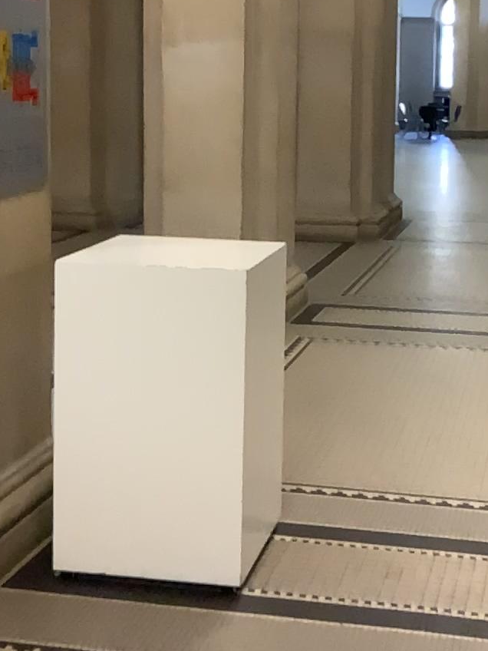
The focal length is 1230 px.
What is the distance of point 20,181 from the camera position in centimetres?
403

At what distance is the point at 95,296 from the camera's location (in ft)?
12.4

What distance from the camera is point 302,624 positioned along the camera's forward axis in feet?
11.9

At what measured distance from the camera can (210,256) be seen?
380 centimetres

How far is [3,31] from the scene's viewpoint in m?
3.87

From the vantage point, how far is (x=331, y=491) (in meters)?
4.66

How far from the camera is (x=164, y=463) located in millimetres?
3817

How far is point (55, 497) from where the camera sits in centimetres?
395

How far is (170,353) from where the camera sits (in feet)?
12.3
